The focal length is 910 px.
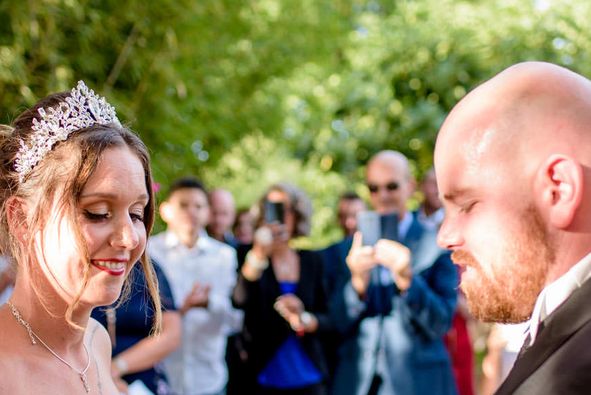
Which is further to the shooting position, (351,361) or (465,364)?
(465,364)

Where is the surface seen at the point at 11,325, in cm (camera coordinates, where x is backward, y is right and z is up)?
(-193, -61, -28)

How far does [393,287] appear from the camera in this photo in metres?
5.10

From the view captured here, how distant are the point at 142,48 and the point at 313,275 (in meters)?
2.46

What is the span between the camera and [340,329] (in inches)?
201

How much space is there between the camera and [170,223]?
544cm

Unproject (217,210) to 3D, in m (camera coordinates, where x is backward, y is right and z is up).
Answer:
(-6.68, -0.57, -0.10)

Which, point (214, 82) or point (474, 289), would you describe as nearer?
point (474, 289)

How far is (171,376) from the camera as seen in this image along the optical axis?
17.2 feet

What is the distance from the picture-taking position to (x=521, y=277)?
5.08 ft

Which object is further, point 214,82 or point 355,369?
point 214,82

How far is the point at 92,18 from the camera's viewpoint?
630 centimetres

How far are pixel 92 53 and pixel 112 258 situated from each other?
483 cm

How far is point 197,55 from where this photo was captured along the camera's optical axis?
7.23 m

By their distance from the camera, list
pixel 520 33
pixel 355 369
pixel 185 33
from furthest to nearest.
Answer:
1. pixel 520 33
2. pixel 185 33
3. pixel 355 369

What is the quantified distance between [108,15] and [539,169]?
5577mm

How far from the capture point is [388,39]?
11334 millimetres

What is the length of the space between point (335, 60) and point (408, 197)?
1265 centimetres

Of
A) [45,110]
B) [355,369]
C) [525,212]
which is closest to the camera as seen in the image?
[525,212]

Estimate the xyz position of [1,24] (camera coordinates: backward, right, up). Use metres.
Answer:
(-6.11, -1.94, 1.14)

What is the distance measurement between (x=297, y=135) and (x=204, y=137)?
14.9 feet

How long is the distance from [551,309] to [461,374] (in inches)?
231

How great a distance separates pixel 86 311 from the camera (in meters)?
2.02
